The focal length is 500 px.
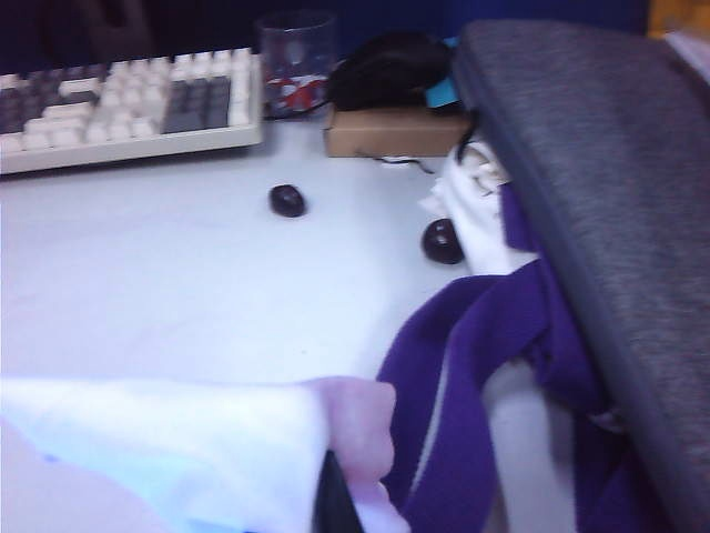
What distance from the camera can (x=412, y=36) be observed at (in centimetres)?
45.2

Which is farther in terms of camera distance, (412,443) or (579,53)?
(579,53)

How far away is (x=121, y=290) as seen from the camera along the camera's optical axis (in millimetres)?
329

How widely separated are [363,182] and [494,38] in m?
0.147

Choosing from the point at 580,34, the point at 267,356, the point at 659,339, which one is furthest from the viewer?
the point at 580,34

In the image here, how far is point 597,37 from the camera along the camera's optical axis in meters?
0.359

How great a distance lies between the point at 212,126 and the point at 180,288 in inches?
6.92

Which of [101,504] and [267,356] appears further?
[267,356]

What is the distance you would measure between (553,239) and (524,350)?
0.059 metres

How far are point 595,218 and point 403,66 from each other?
274mm

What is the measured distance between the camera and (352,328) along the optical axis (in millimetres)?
293

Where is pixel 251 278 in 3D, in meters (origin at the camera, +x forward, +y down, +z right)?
(0.333, 0.009, -0.073)

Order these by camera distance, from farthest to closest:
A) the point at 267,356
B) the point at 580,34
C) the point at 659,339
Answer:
1. the point at 580,34
2. the point at 267,356
3. the point at 659,339

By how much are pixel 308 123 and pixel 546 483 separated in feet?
1.366

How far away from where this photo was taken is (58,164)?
43.6 cm

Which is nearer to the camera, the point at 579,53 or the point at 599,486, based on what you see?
the point at 599,486

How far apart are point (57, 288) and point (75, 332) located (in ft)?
0.172

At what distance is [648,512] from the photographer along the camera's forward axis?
18.4cm

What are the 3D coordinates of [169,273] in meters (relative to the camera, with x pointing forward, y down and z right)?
(0.341, 0.006, -0.130)

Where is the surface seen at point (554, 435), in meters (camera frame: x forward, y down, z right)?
(0.235, 0.079, 0.089)

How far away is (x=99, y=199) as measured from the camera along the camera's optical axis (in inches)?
16.63

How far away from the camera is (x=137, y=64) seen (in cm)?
50.7

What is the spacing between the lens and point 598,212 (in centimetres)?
22.7
